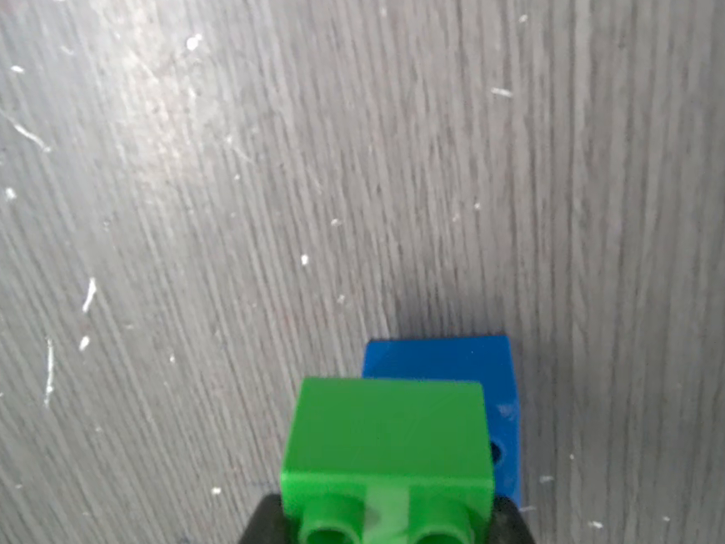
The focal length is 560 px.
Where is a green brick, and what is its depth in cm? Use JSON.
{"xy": [389, 447], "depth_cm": 8.6}
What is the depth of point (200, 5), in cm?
9.9
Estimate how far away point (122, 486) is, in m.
0.15
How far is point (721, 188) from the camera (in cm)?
10.7
